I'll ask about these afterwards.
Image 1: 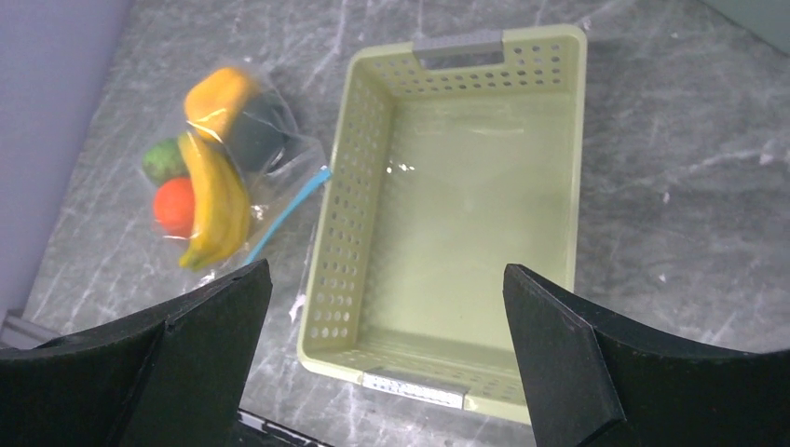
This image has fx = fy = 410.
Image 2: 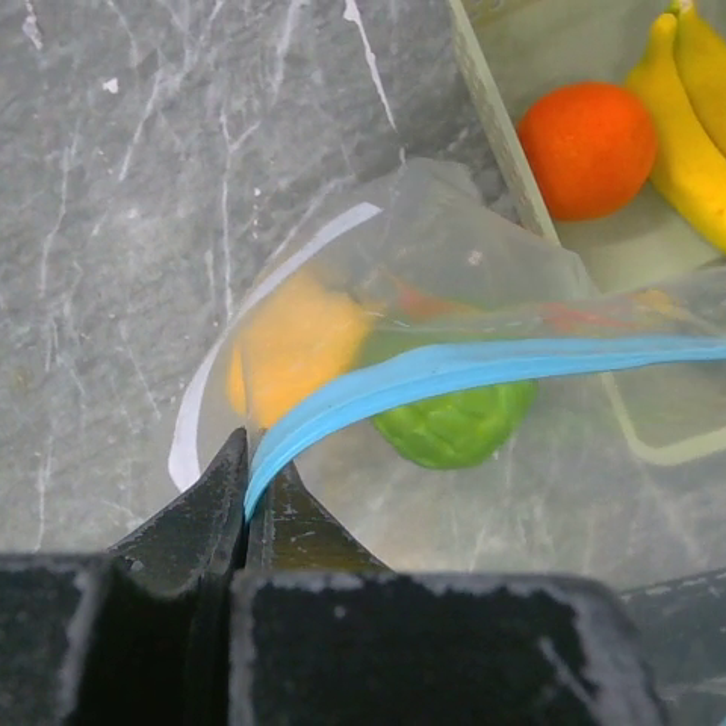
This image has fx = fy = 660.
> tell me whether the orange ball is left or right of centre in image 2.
right
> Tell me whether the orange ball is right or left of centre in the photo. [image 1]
left
